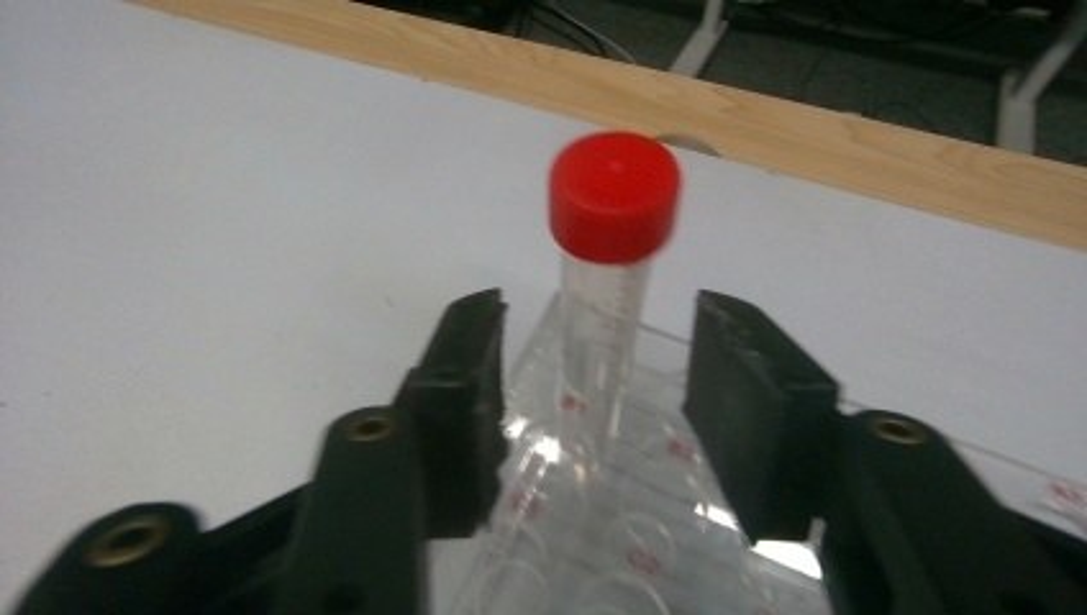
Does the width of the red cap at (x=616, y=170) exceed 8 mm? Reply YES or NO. YES
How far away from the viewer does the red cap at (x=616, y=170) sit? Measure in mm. Approximately 84 mm.
